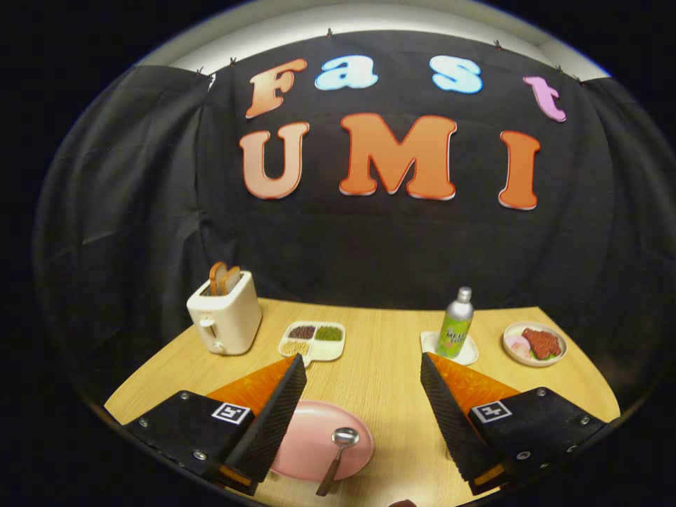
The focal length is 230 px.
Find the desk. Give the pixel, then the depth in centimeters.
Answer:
[386, 351], 31.9 centimeters

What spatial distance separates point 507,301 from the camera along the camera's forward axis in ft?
1.661

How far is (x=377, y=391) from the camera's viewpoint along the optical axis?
23.9 centimetres

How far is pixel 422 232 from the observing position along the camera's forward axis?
1.676 feet

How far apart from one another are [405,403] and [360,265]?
39.7 centimetres

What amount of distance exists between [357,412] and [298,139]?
624 millimetres

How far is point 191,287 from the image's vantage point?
2.108 ft

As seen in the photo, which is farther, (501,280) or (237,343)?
(501,280)

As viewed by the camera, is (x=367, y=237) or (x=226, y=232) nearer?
(x=367, y=237)

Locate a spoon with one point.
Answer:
[337,450]

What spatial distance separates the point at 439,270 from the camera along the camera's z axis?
52.7cm

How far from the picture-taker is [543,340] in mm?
253

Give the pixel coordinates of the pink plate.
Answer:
(310,440)

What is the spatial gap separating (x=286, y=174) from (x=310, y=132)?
139mm

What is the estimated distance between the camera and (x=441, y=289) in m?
0.540

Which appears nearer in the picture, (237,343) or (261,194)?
(237,343)

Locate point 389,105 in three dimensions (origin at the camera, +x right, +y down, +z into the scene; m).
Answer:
(0.108, -0.405, 0.431)

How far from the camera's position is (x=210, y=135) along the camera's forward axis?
21.46 inches

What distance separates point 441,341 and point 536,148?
0.593m

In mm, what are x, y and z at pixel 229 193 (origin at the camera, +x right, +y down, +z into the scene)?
(-316, -200, 597)
